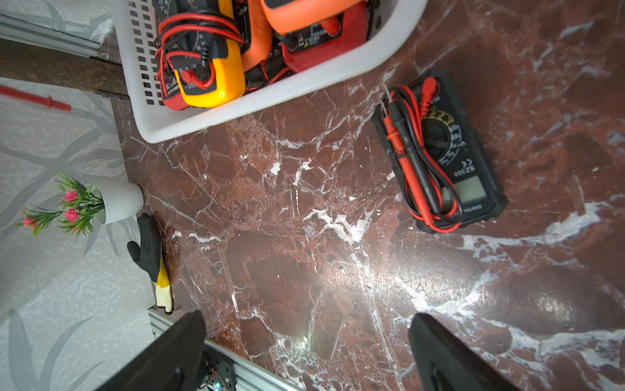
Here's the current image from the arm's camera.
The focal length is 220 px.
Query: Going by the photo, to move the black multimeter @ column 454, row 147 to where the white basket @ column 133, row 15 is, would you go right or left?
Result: left
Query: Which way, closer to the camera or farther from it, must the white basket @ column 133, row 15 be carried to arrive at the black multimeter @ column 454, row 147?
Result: closer
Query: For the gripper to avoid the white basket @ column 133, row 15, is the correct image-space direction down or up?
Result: down
